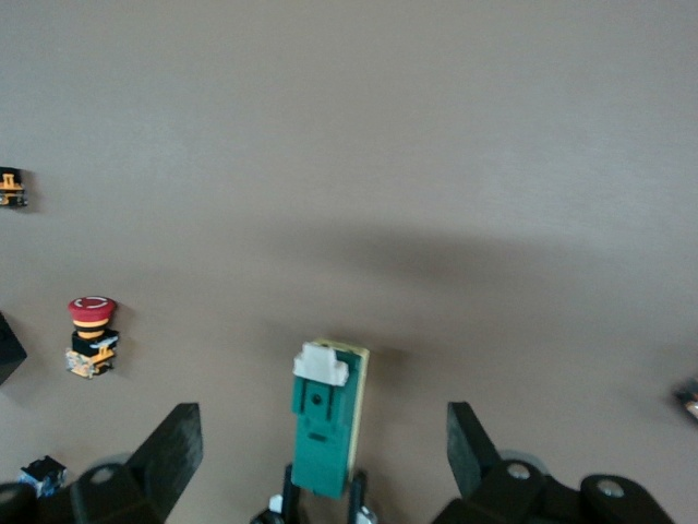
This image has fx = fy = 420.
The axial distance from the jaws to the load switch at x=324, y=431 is 6 inches.
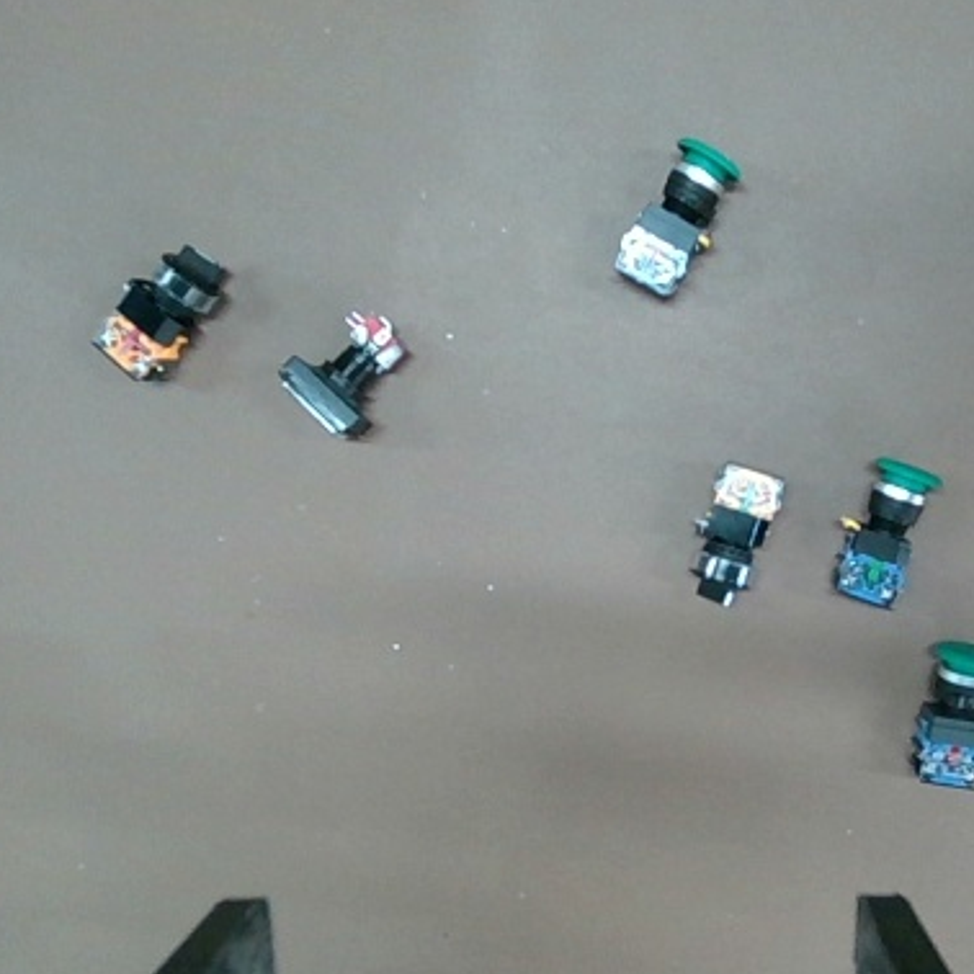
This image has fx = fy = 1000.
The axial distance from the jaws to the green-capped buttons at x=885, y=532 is 16 inches.
